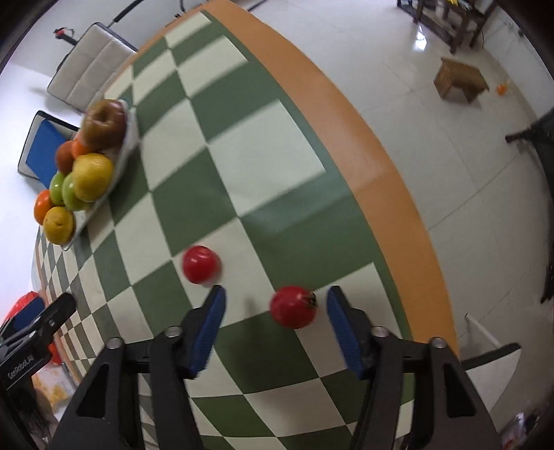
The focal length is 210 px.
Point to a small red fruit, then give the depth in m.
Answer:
[293, 306], 0.138 m

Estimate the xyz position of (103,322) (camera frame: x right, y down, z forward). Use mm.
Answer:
(-276, 140, 238)

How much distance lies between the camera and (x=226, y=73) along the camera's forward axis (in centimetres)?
18.0

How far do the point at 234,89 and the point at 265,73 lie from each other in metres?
0.04

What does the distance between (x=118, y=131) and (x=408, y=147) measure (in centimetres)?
99.4

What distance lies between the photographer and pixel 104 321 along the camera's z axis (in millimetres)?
236

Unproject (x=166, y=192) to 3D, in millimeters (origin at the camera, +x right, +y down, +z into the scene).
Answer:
(-111, -43, 195)

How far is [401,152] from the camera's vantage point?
0.76 meters

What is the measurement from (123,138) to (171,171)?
0.08 m

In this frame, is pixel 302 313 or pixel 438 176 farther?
pixel 438 176

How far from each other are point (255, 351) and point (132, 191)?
0.730 ft

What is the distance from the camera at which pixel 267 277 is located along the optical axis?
167 mm

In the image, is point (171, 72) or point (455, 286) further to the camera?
point (455, 286)

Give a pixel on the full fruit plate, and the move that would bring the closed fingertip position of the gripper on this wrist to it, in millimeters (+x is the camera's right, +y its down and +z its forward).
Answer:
(130,137), offset (-164, -147, 51)

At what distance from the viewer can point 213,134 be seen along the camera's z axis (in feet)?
0.59

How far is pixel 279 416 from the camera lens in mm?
164

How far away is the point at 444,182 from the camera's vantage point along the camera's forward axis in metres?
0.70

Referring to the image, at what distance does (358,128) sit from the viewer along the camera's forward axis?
0.15 m

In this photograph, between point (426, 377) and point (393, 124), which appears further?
point (393, 124)
